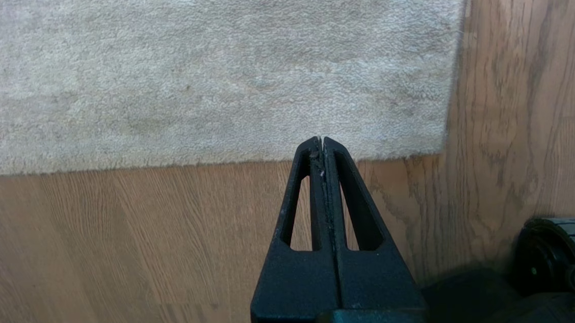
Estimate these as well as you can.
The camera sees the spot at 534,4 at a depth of 37.8 centimetres.
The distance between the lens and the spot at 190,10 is 40.0 centimetres.
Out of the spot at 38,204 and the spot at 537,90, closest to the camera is the spot at 537,90.
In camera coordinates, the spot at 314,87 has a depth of 42.3 centimetres.
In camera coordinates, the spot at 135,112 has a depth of 45.7 centimetres.
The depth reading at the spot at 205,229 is 53.9 centimetres.
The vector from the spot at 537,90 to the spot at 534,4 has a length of 10.5 centimetres.
